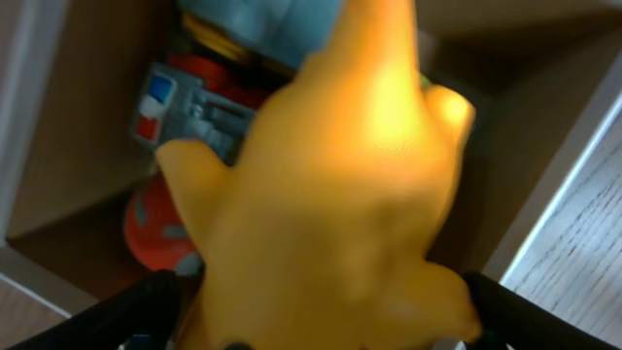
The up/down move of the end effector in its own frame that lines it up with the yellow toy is 1.1 inches up.
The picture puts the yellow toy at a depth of 3.0 inches.
